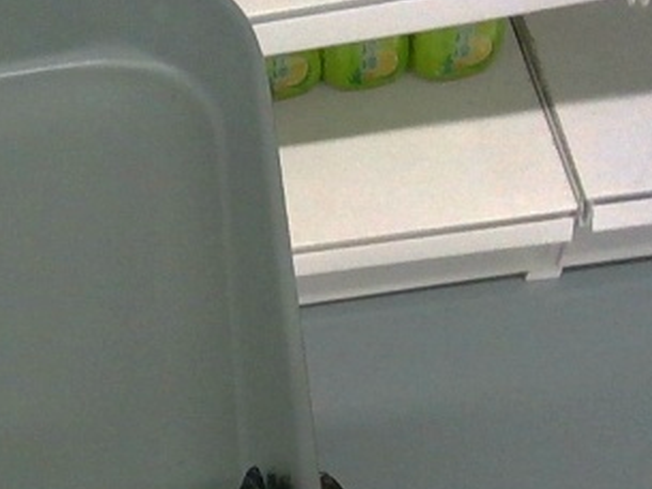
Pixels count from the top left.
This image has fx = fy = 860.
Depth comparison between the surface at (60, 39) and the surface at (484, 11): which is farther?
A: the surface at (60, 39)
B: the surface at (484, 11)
B

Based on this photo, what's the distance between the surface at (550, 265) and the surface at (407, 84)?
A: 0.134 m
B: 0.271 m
B

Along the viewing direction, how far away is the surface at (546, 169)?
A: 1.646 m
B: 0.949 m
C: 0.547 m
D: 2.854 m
B

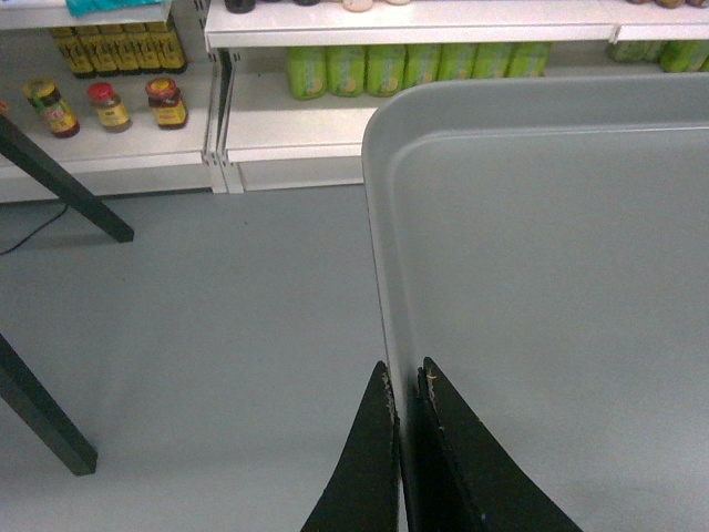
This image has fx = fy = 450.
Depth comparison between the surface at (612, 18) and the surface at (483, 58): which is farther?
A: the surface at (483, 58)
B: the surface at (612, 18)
A

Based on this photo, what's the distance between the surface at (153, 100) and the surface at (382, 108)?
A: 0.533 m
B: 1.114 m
B

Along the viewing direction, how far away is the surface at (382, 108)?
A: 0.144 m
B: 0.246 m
A

